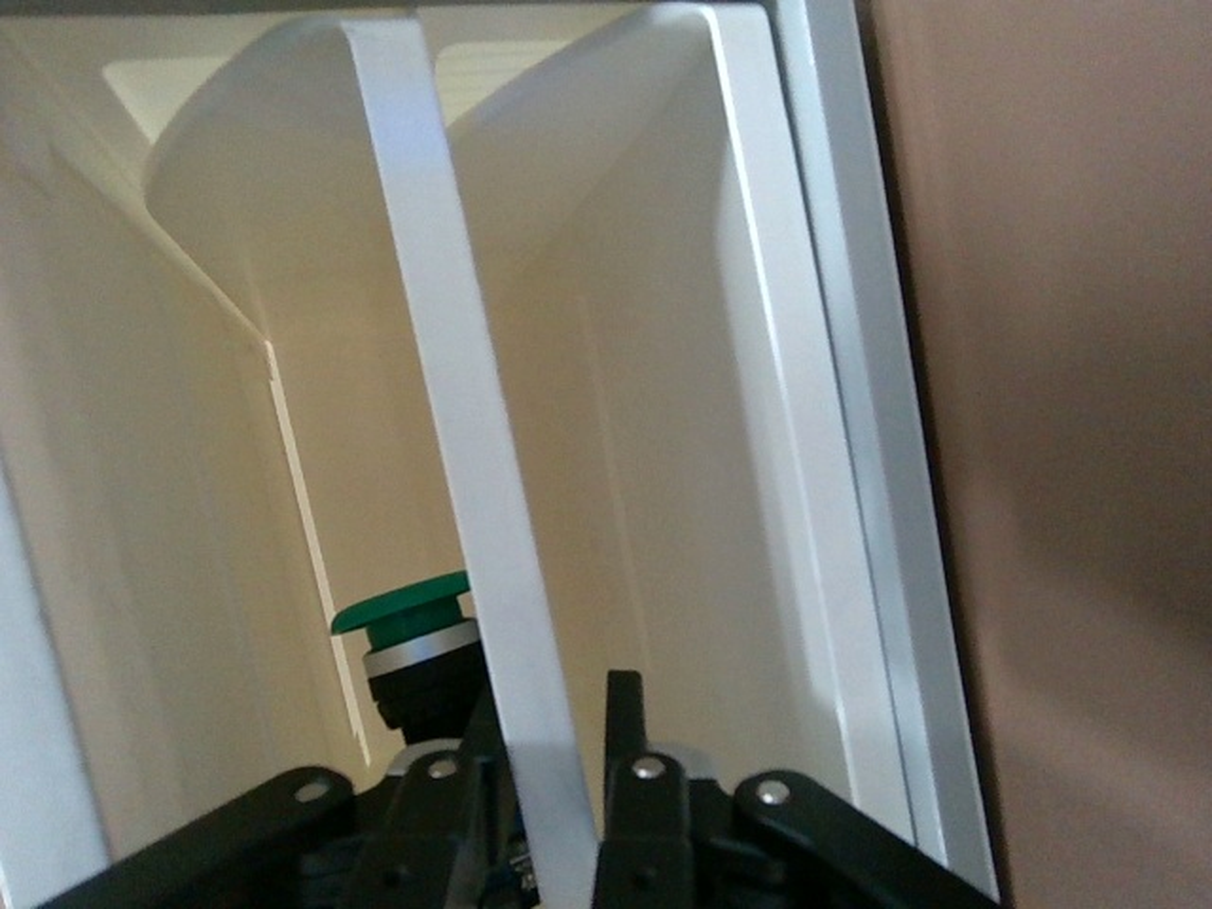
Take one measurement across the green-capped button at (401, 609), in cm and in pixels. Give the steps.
True size ~ 1.3 cm
Opposite edges: (395, 591), (411, 638)
Apparent size = sqrt((411 - 395)**2 + (638 - 591)**2) = 50 px
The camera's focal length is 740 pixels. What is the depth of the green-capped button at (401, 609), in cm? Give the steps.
Depth = focal length * true size / apparent size = 740 * 1.3 / 50 = 19.2 cm
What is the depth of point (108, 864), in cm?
9.9
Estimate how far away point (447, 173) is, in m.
0.122
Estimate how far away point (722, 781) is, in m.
0.222
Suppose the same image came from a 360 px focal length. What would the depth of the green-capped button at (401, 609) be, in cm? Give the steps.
Depth = focal length * true size / apparent size = 360 * 1.3 / 50 = 9.4 cm
